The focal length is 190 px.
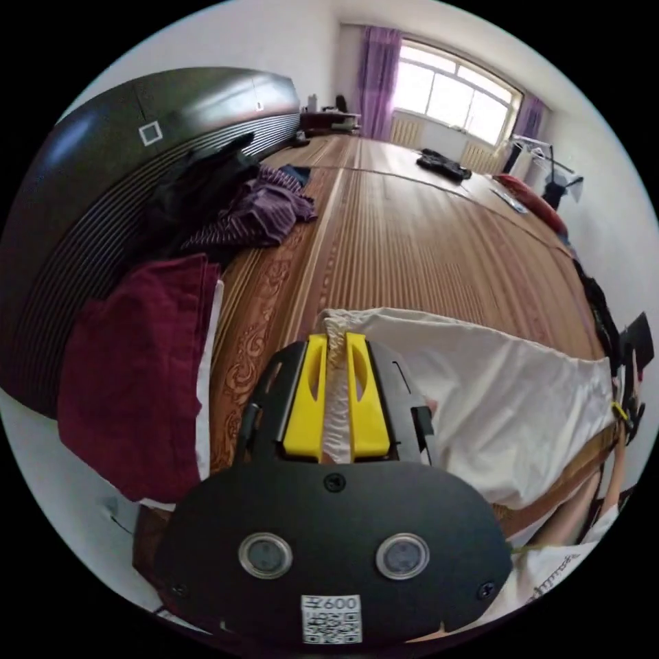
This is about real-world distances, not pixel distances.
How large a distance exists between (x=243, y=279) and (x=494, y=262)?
82.5cm

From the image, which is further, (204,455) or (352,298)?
(352,298)

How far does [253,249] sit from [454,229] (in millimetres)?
709

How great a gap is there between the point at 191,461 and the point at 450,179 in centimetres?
173.4

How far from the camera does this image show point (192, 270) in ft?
0.92

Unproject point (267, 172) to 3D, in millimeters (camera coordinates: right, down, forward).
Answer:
(-216, -529, 475)

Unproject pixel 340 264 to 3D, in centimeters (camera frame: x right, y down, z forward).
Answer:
(1.5, -17.6, 46.1)

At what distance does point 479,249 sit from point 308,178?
77.0 cm

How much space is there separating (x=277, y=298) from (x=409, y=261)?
1.181 feet

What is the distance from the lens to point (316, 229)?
522mm

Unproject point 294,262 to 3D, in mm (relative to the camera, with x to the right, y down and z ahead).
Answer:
(-97, -183, 458)

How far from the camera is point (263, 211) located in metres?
0.43

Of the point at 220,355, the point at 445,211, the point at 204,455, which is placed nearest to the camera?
the point at 204,455

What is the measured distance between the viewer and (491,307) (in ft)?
1.44

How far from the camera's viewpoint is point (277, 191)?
0.47 m

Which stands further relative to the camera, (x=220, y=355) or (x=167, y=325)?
(x=220, y=355)

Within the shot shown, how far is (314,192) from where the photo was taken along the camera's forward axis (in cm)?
63.9

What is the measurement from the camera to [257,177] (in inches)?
17.81

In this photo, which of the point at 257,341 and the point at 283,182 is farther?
the point at 283,182

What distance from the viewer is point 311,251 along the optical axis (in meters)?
0.48

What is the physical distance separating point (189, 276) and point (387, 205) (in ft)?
2.25

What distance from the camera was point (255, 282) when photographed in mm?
427

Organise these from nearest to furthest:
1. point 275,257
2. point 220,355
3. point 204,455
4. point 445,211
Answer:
point 204,455
point 220,355
point 275,257
point 445,211
